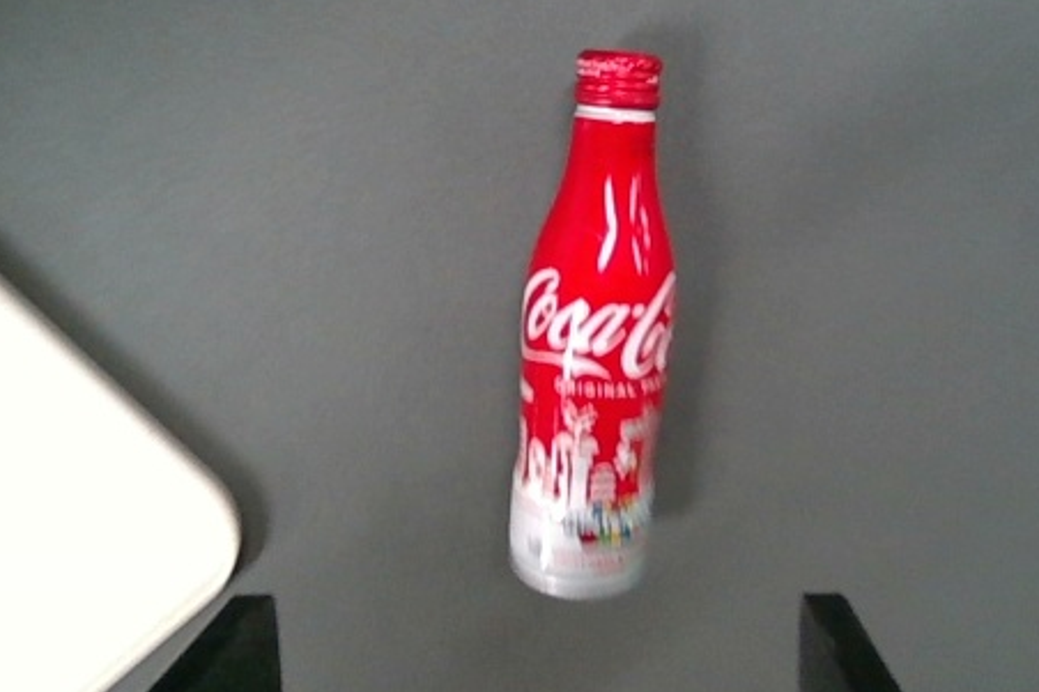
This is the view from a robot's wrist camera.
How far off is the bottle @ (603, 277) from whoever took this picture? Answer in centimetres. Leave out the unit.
26.8
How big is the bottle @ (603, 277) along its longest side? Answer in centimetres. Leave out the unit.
17.1
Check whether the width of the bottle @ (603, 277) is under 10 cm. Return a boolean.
True
